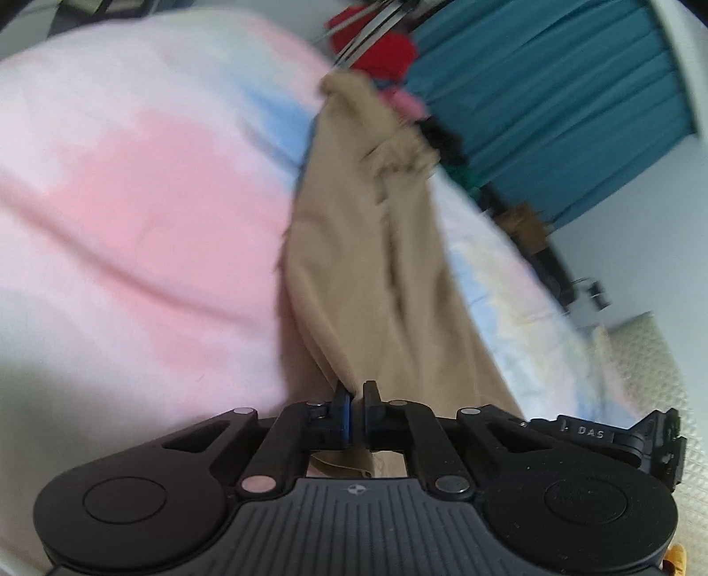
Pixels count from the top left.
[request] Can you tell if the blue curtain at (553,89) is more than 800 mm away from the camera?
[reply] yes
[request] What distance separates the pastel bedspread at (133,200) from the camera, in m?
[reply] It's about 0.143 m away.
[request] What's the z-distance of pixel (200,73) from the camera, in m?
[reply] I'd estimate 0.247 m.
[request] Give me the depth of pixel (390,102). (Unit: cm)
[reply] The depth is 126.7 cm.
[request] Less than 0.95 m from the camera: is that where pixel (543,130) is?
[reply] no
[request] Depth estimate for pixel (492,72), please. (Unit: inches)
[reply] Maybe 51.3 in.
